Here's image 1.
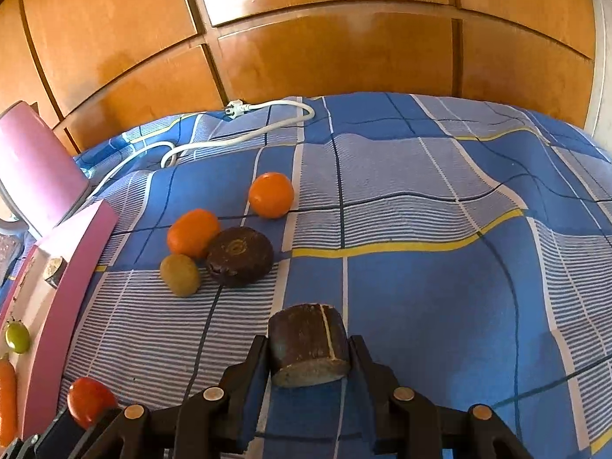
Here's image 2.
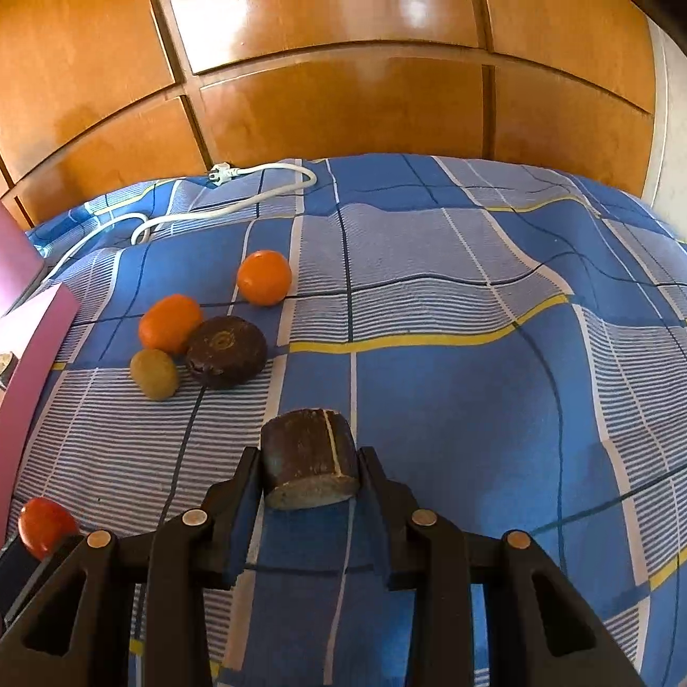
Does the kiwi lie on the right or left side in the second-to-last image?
Left

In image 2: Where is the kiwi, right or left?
Left

